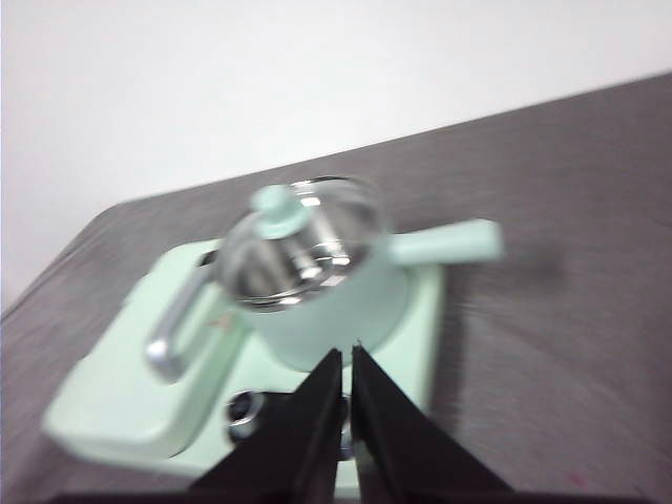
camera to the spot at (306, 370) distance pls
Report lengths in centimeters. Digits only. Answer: 41
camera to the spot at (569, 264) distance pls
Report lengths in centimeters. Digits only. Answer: 45
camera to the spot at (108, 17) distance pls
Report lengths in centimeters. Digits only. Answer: 77
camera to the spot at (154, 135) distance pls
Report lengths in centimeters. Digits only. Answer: 93
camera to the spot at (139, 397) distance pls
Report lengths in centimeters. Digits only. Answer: 41
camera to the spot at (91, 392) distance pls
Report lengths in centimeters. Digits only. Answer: 45
